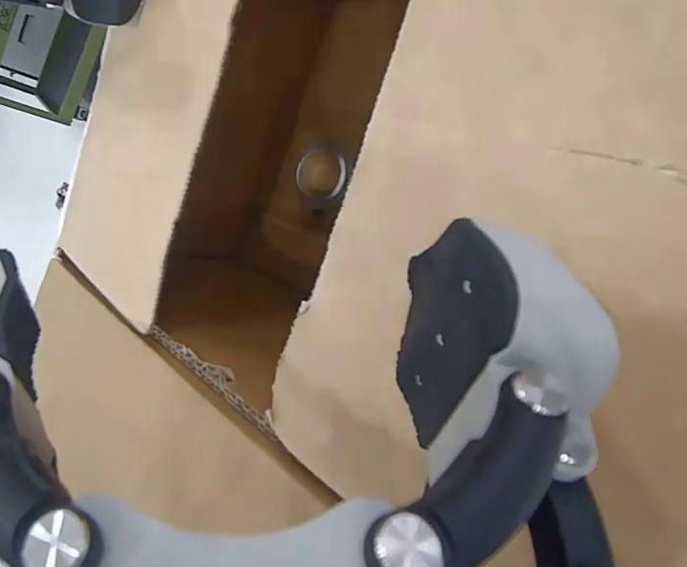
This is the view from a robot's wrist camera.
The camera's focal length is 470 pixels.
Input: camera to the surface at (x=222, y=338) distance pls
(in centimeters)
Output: Somewhere near 22.6 centimeters.
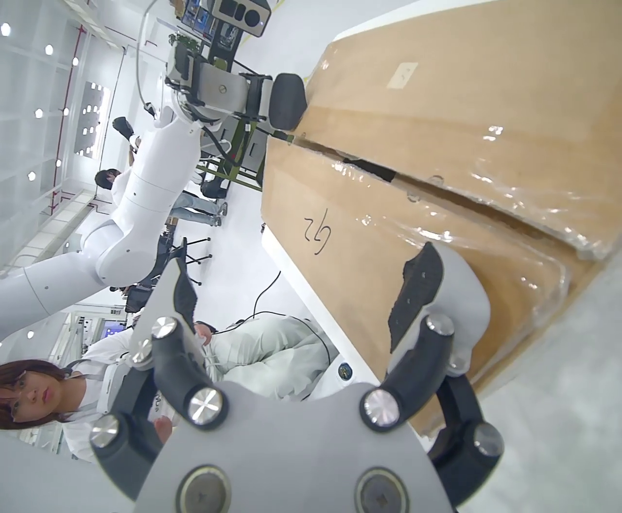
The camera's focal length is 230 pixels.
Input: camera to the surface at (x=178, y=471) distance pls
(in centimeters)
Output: Somewhere near 4.7 centimeters.
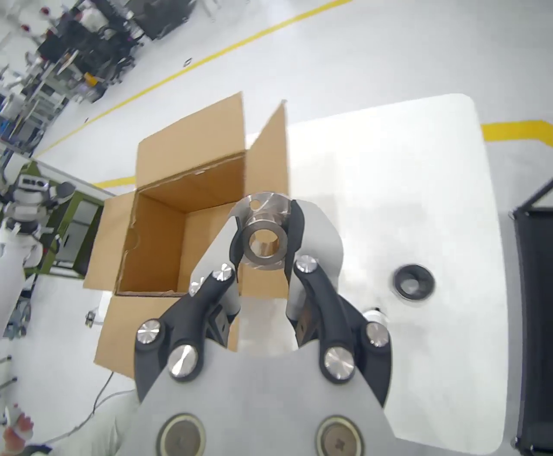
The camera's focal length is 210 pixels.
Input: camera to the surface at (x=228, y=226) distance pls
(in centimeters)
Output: Somewhere near 11.5 centimeters.
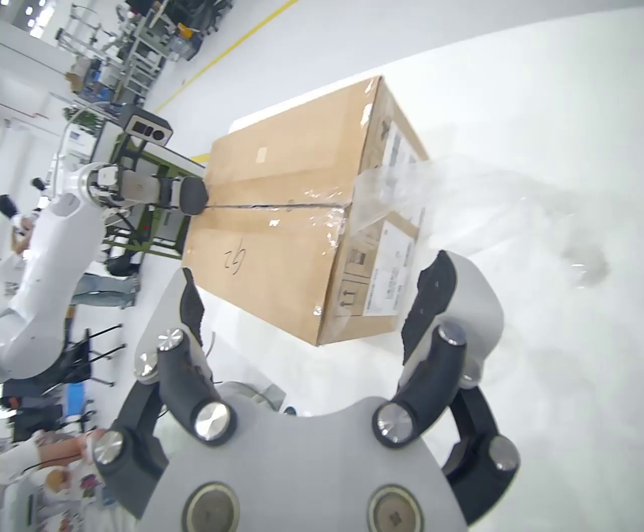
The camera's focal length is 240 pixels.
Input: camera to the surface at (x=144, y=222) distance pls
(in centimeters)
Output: Somewhere near 164.9 centimeters.
